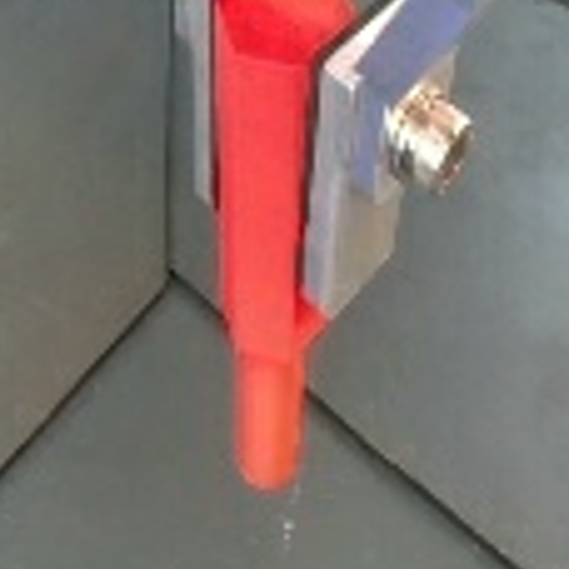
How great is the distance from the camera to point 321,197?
131 mm

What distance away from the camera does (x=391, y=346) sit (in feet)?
1.352

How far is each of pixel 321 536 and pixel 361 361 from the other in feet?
0.244

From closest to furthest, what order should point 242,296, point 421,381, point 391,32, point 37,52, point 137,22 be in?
point 391,32
point 242,296
point 421,381
point 37,52
point 137,22

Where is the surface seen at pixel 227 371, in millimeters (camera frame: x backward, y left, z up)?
(-468, 35, -40)

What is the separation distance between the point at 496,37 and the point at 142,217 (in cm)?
24.5

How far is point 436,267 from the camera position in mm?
372

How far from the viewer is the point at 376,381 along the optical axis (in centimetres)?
42.5

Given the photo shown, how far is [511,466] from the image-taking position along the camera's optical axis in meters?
0.384

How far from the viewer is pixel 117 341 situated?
476mm

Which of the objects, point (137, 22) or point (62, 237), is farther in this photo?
point (137, 22)

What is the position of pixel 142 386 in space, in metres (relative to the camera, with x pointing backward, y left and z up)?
(-0.459, 0.085, -0.046)

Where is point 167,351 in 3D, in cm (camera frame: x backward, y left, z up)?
(-47.4, 7.2, -3.1)

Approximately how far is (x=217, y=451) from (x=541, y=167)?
0.213 metres

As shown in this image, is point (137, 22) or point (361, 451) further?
point (137, 22)

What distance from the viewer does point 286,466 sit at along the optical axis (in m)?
0.192

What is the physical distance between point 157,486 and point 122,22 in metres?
0.210

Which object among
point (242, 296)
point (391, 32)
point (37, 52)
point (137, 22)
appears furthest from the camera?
point (137, 22)

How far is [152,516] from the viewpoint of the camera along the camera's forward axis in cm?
41.4

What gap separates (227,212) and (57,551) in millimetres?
301

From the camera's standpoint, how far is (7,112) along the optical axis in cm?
42.9

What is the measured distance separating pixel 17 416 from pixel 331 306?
331mm

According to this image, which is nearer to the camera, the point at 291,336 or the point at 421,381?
the point at 291,336
